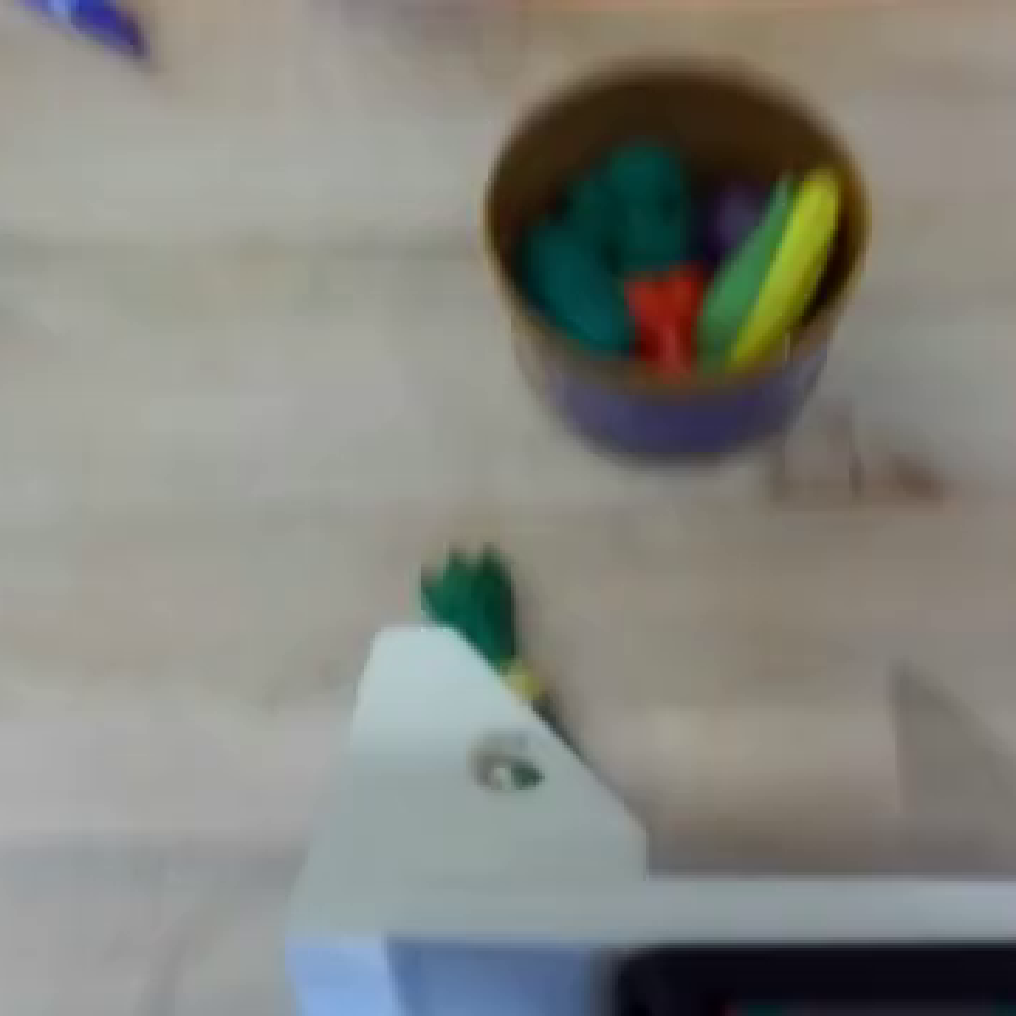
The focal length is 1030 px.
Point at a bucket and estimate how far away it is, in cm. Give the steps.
Position in the image: (743, 131)
Endpoints: (677, 63), (677, 455)
Size in pixels = 455 - 63 = 392 px
Real size ≈ 15.0 cm
Distance = focal length × real size / size in pixels = 1030 × 15.0 / 392 = 39.4 cm
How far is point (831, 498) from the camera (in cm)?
43.3
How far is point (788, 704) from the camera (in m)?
0.402
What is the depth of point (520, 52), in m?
0.529
